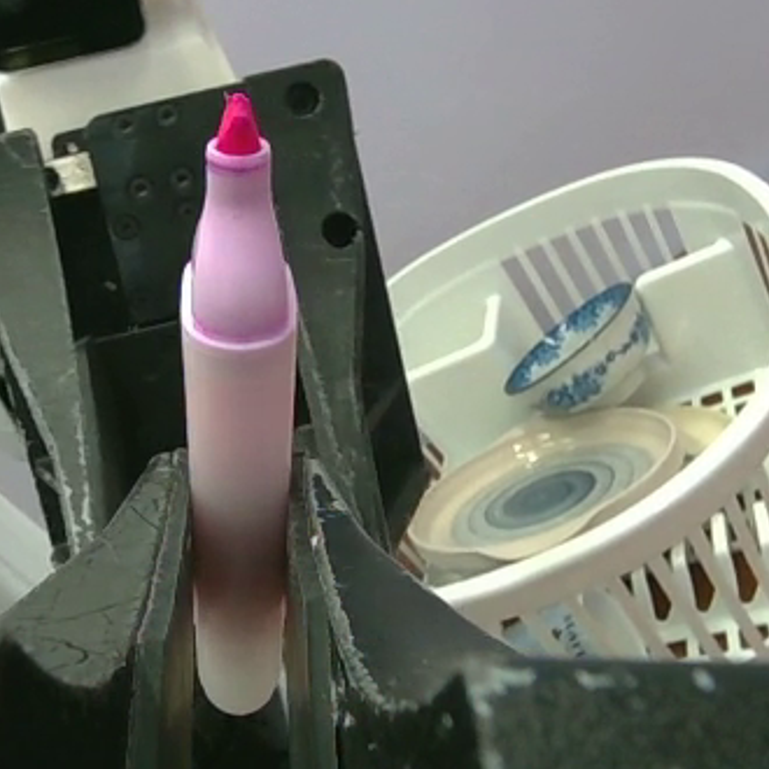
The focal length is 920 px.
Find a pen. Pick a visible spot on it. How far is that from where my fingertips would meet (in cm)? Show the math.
Where the fingertips would meet: at (243, 474), depth ≈ 14.9 cm
Pen: at (238, 374), depth ≈ 11.1 cm
Forward = object depth - fingertip depth = 11.1 - 14.9 = -3.8 cm
Right of the fingertips ≈ 0.0 cm
Down from the fingertips ≈ -1.7 cm
Distance = sqrt(forward^2 + right^2 + down^2) = sqrt((-3.8)^2 + 0.0^2 + (-1.7)^2) = 4.2 cm
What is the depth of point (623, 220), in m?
0.688
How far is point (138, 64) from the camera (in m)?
0.222
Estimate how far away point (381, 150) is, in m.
0.803
